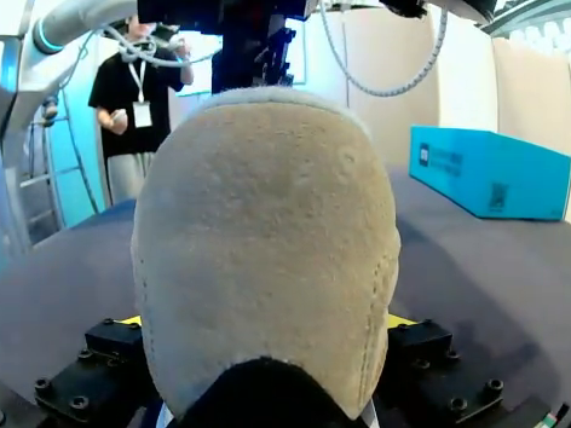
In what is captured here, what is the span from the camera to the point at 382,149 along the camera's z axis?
171.3 centimetres

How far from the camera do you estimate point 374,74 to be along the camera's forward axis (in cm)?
156.4

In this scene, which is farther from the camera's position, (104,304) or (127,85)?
(127,85)

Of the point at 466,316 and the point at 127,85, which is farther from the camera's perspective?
the point at 127,85

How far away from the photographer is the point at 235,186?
5.4cm

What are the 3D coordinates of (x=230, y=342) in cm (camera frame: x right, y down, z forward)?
(-1.2, 2.8, 5.0)

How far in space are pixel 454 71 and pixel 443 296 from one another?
183.6 centimetres

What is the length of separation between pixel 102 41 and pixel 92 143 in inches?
44.87

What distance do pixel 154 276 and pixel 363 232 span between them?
0.051 m

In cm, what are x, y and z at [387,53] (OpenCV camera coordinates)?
(74.5, -113.3, 144.9)

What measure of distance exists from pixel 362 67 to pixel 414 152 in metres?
1.360

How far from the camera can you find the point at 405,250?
24.7cm

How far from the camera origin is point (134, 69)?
887 millimetres

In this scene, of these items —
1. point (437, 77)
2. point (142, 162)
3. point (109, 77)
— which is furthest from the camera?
point (437, 77)

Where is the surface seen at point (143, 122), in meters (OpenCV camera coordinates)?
(-0.674, -0.442, 1.027)

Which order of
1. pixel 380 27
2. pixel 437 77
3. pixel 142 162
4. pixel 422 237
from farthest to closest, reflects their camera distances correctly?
pixel 380 27 → pixel 437 77 → pixel 142 162 → pixel 422 237

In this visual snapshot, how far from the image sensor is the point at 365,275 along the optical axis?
0.188ft

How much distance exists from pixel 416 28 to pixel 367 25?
0.382m

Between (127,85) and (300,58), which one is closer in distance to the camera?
(127,85)

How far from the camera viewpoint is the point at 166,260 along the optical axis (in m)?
0.054

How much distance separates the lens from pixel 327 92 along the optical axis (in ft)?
5.810

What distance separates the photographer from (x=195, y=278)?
0.173 ft

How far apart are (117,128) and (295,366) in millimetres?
1187
